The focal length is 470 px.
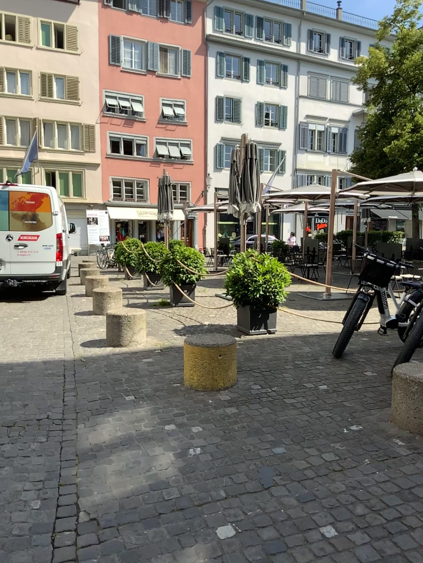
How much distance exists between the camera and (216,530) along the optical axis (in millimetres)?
2250

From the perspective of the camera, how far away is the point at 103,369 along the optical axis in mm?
4746

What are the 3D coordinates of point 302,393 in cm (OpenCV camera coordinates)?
(77, 98, 405)

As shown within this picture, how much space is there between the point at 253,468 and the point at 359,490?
0.61m

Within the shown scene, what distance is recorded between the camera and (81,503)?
8.07 ft

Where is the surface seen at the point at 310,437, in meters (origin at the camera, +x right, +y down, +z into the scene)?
(0.67, 1.08, 3.22)

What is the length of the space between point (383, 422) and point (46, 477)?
2.36 m

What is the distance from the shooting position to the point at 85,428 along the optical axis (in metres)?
3.36

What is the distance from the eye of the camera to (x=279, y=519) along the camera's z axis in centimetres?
232

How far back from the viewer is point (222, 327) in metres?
4.70

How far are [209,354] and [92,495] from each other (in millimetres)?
1845

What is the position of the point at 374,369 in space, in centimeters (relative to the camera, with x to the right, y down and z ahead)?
(163, 90, 473)

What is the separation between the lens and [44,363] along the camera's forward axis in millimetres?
4902

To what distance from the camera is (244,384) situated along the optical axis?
4285 mm

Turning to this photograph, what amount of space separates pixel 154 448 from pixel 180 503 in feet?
2.11

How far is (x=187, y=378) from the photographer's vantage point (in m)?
4.27
